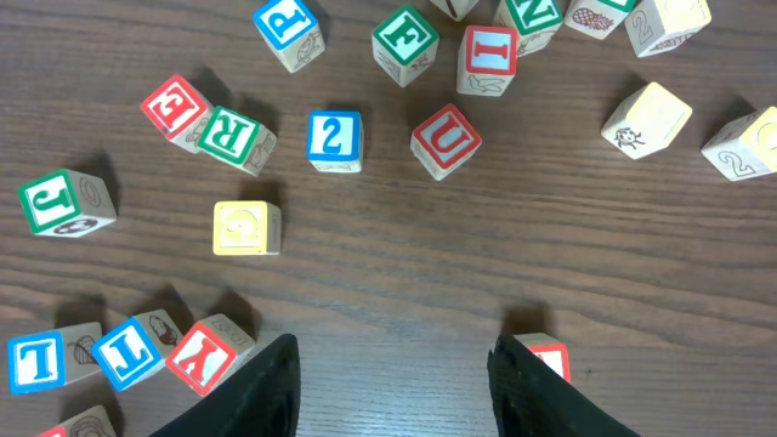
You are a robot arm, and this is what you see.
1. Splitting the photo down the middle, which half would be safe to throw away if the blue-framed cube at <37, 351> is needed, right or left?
right
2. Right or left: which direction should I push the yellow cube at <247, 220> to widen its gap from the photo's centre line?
left
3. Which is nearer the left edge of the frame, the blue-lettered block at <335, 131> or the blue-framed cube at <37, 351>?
the blue-framed cube
